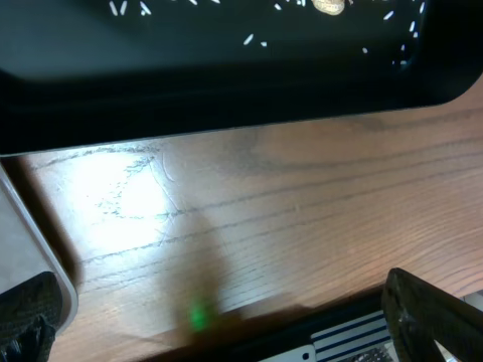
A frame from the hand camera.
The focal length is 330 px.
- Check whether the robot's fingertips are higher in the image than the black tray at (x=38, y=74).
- No.
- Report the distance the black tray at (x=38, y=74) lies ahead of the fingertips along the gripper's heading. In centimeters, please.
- 10.4 cm ahead.
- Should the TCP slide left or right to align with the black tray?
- Left, I think.
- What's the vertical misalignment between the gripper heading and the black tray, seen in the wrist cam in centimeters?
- Nudge it 5.1 cm up.
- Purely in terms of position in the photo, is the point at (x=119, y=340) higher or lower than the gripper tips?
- In the photo, the point at (x=119, y=340) appears lower than the gripper tips.
